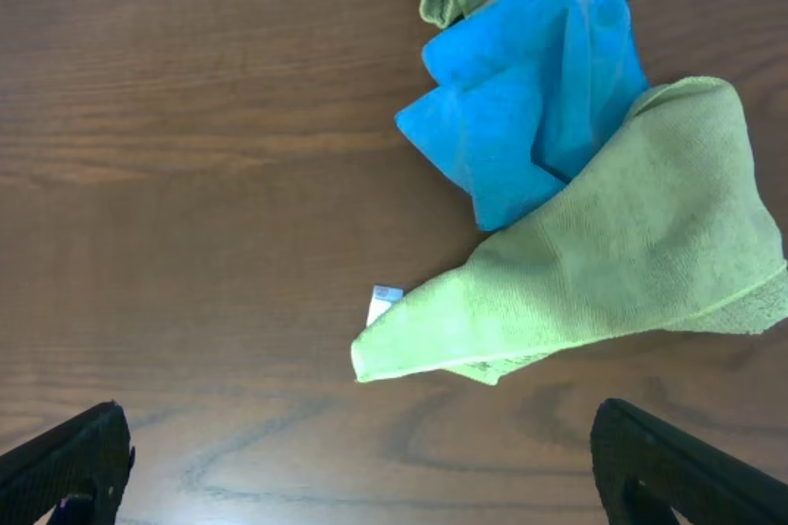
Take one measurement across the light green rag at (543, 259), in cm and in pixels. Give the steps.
True size ≈ 23.5 cm
Edges: (392, 306), (758, 194)
Size in pixels = sqrt((758 - 392)^2 + (306 - 194)^2) = 383 px
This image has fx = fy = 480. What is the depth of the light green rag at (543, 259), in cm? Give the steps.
Distance = focal length * true size / size in pixels = 480 * 23.5 / 383 = 29.5 cm
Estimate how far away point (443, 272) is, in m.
0.313
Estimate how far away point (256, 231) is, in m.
0.359
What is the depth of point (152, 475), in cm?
32.3
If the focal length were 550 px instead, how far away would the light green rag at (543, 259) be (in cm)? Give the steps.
Distance = focal length * true size / size in pixels = 550 * 23.5 / 383 = 33.7 cm
